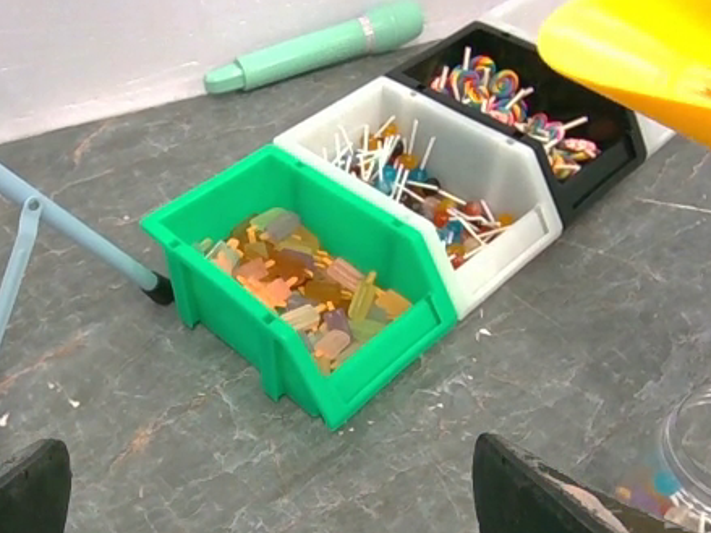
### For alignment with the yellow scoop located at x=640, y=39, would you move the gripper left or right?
I'd say right.

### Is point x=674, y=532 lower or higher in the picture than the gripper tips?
In the picture, point x=674, y=532 appears lower than the gripper tips.

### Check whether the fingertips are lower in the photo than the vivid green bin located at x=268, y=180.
Yes.

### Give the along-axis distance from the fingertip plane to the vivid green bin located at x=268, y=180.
34.4 cm more.

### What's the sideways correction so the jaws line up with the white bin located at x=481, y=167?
About 15.7 cm to the right, I think.

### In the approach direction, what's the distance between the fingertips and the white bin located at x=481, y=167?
About 36.2 cm, forward only.

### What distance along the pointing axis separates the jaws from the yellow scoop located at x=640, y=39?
19.3 cm.

